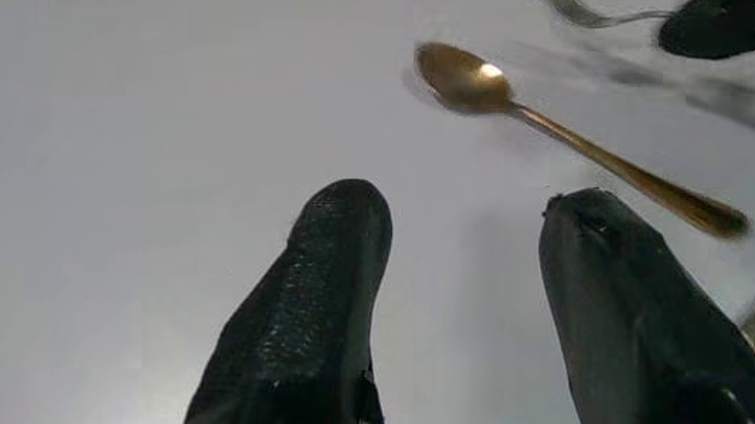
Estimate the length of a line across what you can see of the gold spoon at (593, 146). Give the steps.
Actual span ≈ 17.3 cm
Edge pixels: (418, 59), (746, 223)
Span in the image = √((746 − 418)² + (223 − 59)²) = 367 px
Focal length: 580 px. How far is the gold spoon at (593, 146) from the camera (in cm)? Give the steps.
Depth = focal length × actual span ÷ span in the image = 580 × 17.3 ÷ 367 = 27.3 cm
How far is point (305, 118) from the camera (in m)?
0.313
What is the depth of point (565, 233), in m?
0.088
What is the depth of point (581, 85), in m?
0.305
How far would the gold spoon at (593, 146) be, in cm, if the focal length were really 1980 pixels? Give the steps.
Depth = focal length × actual span ÷ span in the image = 1980 × 17.3 ÷ 367 = 93.3 cm
